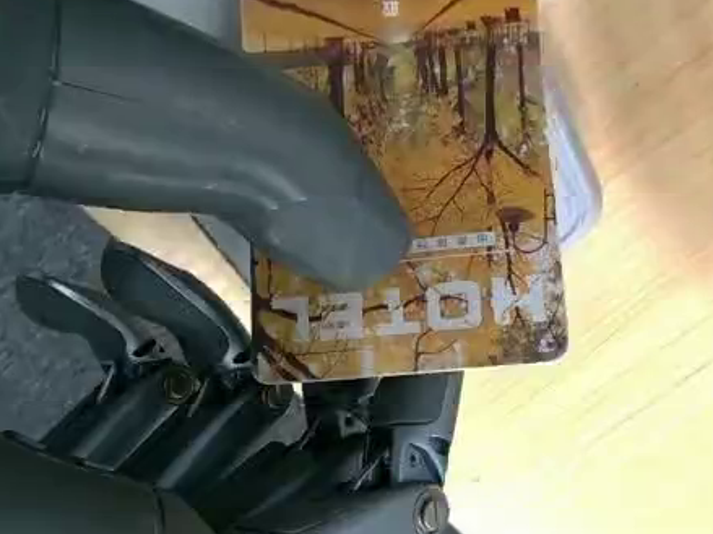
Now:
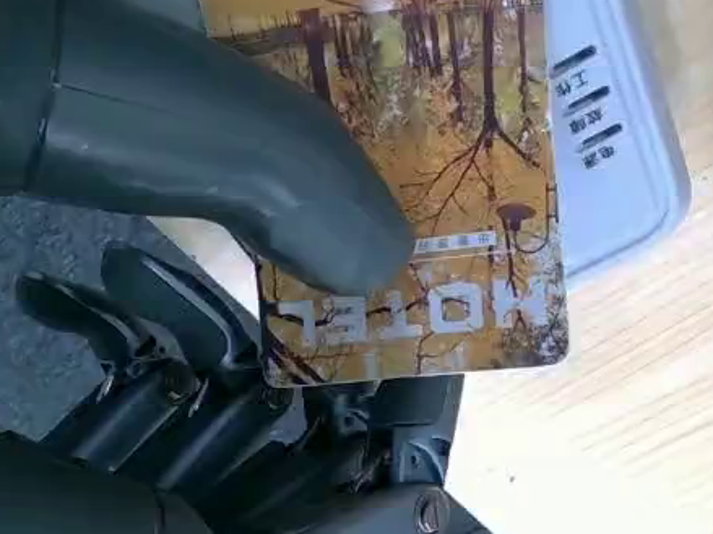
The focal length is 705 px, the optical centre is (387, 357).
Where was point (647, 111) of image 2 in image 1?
[557, 130]
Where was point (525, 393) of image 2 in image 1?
[482, 395]
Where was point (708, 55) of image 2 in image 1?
[598, 90]
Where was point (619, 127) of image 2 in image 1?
hidden
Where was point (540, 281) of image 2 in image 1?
moved
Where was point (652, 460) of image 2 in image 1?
[598, 448]
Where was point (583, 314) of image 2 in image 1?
hidden
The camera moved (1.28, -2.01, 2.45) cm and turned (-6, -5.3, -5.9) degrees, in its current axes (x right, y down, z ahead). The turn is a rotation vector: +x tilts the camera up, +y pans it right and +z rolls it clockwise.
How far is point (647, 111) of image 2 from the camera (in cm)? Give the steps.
Same point in image 1: (557, 130)
Lens distortion: small
Without the rotation = (557, 130) rotated by (6, 5.3, 5.9) degrees = (664, 61)
Parallax in y = 61 − 111 = -50 px
Pixels from centre = 61 − 357 = -296 px
Depth = (focal length × move down − pixels from centre × move ahead) ÷ parallax = (705 × (-2.01) − (-296) × 2.45) ÷ (-50) = (-1417.05 − (-725.2)) ÷ (-50) = -691.85 ÷ (-50) = 13.8 cm
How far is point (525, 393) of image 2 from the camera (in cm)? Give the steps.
Same point in image 1: (482, 395)
Lens distortion: small
Without the rotation = (482, 395) rotated by (6, 5.3, 5.9) degrees = (549, 334)
Parallax in y = 334 − 393 = -59 px
Pixels from centre = 334 − 357 = -23 px
Depth = (focal length × move down − pixels from centre × move ahead) ÷ parallax = (705 × (-2.01) − (-23) × 2.45) ÷ (-59) = (-1417.05 − (-56.35)) ÷ (-59) = -1360.7 ÷ (-59) = 23.1 cm
